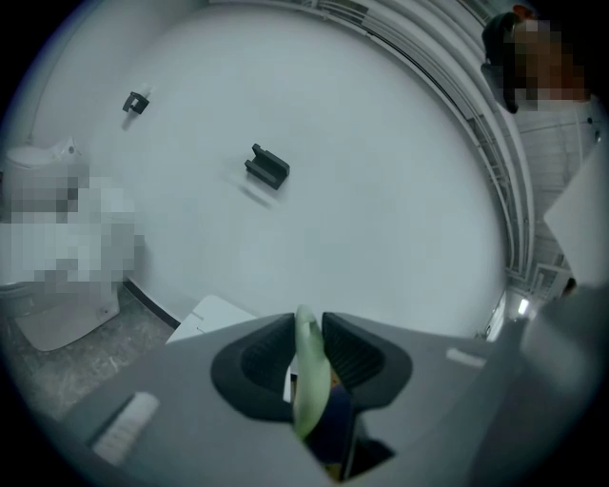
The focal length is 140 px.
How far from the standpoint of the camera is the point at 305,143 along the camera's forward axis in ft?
1.933

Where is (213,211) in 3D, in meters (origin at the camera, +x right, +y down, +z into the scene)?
(-0.433, -0.147, 0.586)

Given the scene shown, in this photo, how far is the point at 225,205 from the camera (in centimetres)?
59.1

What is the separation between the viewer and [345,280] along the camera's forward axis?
2.359 feet

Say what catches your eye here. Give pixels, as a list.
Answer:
- thin pale green toilet brush (307,380)

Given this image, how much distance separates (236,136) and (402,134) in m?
0.910

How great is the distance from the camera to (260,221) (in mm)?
623

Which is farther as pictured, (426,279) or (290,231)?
(426,279)

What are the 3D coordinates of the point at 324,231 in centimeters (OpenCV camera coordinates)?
(8.4, -5.5, 66.7)

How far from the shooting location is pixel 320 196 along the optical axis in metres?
0.639

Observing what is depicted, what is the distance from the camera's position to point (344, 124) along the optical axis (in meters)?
0.591

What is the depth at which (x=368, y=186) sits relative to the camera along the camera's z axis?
657 millimetres

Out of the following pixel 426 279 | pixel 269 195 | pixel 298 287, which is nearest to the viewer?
pixel 269 195

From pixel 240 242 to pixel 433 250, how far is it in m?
1.168

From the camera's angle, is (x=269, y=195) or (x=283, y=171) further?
(x=269, y=195)

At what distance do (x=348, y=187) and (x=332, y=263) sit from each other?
0.380 metres

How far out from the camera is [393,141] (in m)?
0.633

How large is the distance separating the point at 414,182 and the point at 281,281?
0.929 metres
